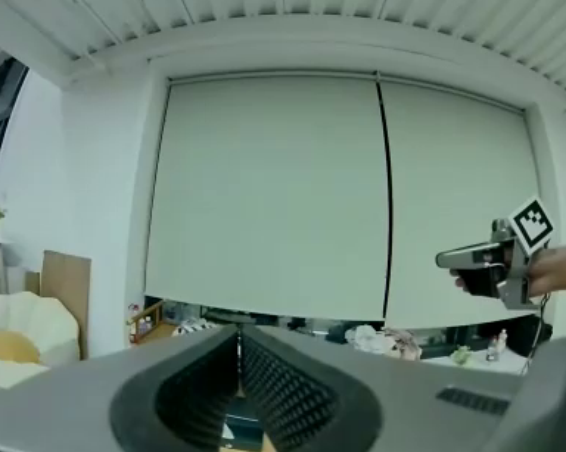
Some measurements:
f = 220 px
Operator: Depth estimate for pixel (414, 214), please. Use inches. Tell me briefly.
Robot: Relative to the camera, pixel (414, 214) sits at a depth of 62.2 in.
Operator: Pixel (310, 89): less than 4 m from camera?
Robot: yes
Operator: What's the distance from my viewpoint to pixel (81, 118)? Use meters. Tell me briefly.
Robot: The camera is separated from pixel (81, 118) by 1.400 m.
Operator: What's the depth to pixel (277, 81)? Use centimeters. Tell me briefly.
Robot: The estimated depth of pixel (277, 81) from the camera is 163.3 cm.
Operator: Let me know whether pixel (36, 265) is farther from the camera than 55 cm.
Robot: yes
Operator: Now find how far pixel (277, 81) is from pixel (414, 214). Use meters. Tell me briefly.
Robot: Taking depth into account, pixel (414, 214) and pixel (277, 81) are 1.476 m apart.
